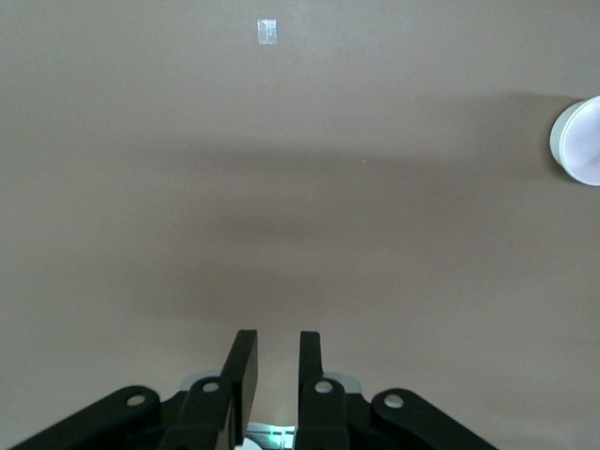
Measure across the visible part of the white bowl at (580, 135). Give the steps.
Physical size ≈ 11.8 cm
Opposite edges: (583, 183), (595, 96)
Size in pixels = √((595 − 583)² + (183 − 96)²) = 88 px
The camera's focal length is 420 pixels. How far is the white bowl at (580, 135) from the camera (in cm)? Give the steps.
Distance = focal length × physical size ÷ size in pixels = 420 × 11.8 ÷ 88 = 56.3 cm
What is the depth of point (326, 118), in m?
0.572
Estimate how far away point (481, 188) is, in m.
0.604
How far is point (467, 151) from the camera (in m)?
0.587
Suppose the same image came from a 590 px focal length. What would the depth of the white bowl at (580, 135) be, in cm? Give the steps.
Distance = focal length × physical size ÷ size in pixels = 590 × 11.8 ÷ 88 = 79.1 cm
